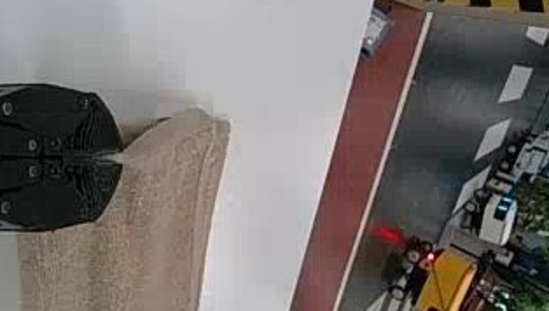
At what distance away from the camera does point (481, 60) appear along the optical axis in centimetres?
420.6

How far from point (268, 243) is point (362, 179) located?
2.45 m

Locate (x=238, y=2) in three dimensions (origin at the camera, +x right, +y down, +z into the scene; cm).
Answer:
(-2.8, -11.7, 28.9)

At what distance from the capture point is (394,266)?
463.0 centimetres

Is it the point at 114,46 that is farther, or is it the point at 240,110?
the point at 240,110

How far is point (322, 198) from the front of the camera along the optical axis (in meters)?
2.42

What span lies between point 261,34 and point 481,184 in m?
8.40

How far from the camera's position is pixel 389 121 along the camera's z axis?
2.80 meters

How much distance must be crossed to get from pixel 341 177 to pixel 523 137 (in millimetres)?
9052

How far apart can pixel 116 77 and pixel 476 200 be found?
7.82 meters

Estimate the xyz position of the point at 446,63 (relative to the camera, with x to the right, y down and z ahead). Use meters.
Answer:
(1.467, -0.786, 3.340)

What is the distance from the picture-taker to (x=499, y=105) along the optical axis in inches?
233.20

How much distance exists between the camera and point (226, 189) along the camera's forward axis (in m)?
0.36

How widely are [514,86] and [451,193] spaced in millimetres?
2180

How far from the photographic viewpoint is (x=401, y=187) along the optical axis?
364.5cm

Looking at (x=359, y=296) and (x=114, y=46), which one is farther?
(x=359, y=296)

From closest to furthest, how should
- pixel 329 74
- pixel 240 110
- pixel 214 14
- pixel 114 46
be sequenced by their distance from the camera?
pixel 114 46
pixel 214 14
pixel 240 110
pixel 329 74

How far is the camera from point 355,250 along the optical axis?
3.31 m

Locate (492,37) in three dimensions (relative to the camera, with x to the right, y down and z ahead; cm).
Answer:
(231.7, -126.2, 419.1)

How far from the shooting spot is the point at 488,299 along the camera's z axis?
11351 mm

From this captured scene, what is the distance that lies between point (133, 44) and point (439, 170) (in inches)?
190.10

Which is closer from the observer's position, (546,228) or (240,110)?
(240,110)

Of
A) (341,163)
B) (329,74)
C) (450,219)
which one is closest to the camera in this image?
(329,74)
